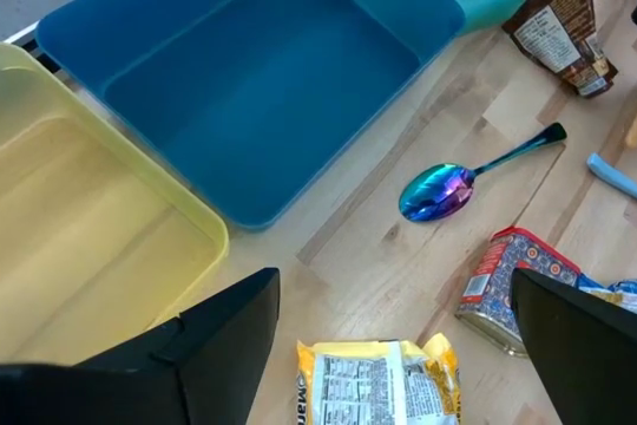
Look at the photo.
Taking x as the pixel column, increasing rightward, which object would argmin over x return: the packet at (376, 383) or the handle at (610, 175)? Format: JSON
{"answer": "the packet"}
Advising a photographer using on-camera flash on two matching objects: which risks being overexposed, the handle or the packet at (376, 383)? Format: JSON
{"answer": "the packet"}
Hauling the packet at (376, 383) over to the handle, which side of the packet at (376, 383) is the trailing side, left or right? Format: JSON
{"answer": "left"}
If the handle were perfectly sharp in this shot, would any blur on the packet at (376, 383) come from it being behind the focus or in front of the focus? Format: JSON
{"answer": "in front of the focus"}
